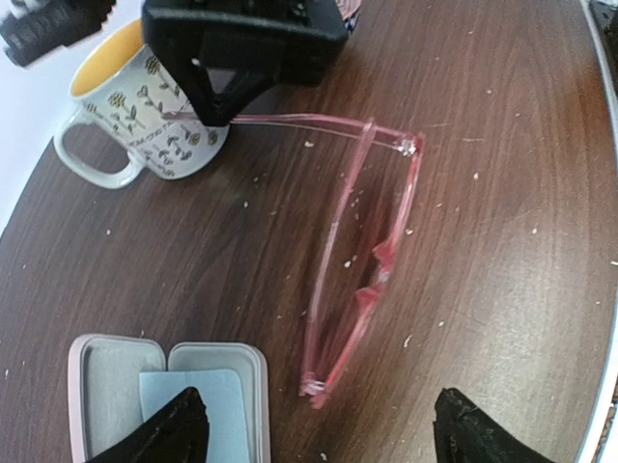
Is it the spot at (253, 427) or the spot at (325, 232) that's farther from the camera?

The spot at (325, 232).

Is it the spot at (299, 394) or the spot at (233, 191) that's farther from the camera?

The spot at (233, 191).

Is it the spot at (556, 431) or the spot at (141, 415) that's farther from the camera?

The spot at (141, 415).

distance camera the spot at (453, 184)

Approximately 20.6 cm.

